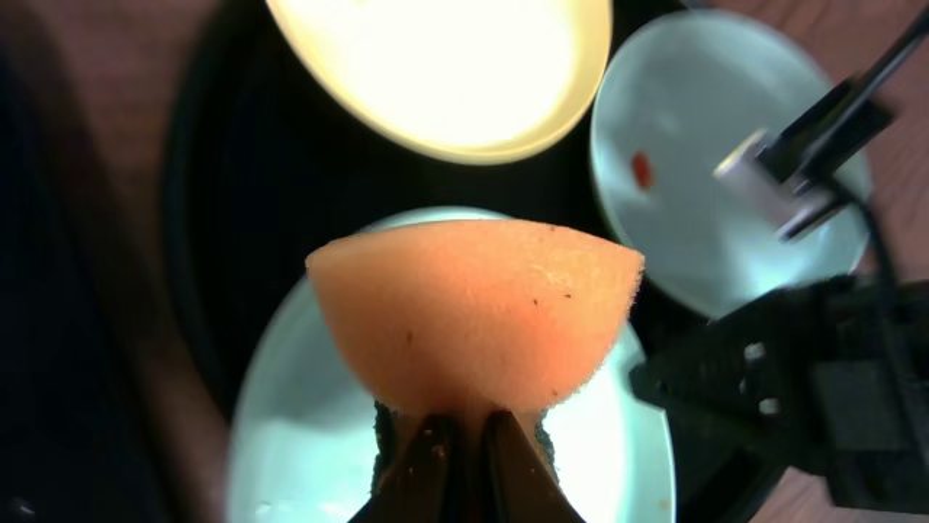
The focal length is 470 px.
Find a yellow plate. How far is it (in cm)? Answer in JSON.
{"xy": [466, 74], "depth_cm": 23.5}
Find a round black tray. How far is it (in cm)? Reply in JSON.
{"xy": [285, 175], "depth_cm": 19.9}
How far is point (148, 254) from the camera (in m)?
0.177
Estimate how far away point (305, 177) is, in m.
0.202
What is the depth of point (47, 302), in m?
0.162
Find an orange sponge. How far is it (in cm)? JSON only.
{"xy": [475, 307], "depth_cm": 8.5}
